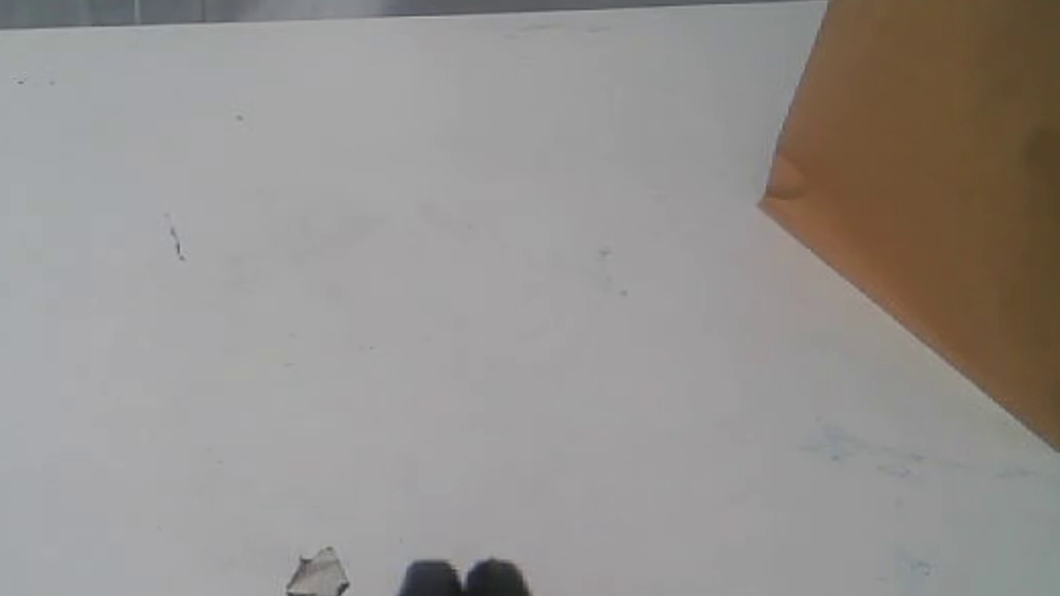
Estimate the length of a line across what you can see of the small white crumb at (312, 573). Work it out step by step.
Real span ≈ 1.9 cm
Opposite edges: (291, 575), (346, 572)
Span in the image = sqrt((346 - 291)^2 + (575 - 572)^2) = 55 px
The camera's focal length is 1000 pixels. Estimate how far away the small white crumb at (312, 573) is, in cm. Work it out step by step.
Distance = focal length * real span / span in the image = 1000 * 1.9 / 55 = 34.5 cm
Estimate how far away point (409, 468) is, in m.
0.400
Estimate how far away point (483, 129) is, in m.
0.636
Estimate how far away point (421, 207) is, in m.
0.555
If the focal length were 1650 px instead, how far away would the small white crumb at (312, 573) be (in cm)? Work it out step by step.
Distance = focal length * real span / span in the image = 1650 * 1.9 / 55 = 57.0 cm
